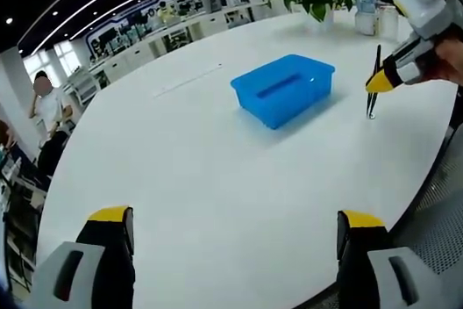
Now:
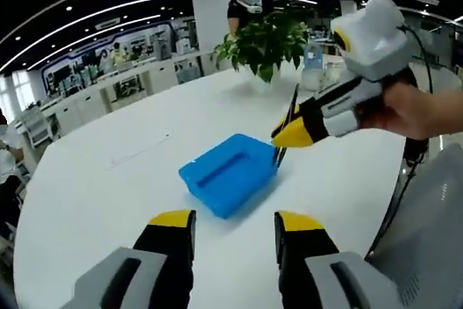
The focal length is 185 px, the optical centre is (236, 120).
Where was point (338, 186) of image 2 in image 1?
[392, 114]
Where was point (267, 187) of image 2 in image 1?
[321, 104]
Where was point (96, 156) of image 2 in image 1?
[146, 89]
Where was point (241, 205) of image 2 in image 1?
[294, 119]
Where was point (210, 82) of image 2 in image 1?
[263, 23]
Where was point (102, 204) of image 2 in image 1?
[147, 125]
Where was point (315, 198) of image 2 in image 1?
[369, 120]
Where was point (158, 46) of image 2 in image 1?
[207, 0]
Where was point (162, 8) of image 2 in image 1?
out of view
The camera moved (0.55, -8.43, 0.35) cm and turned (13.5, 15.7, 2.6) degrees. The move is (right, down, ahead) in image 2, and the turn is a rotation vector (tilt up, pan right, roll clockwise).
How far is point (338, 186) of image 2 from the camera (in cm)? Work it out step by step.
In image 1: (392, 114)
Lens distortion: too large to triangulate
Depth ~ 30.1 cm
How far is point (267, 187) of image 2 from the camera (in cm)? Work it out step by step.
In image 1: (321, 104)
Lens distortion: too large to triangulate
Depth ~ 33.6 cm
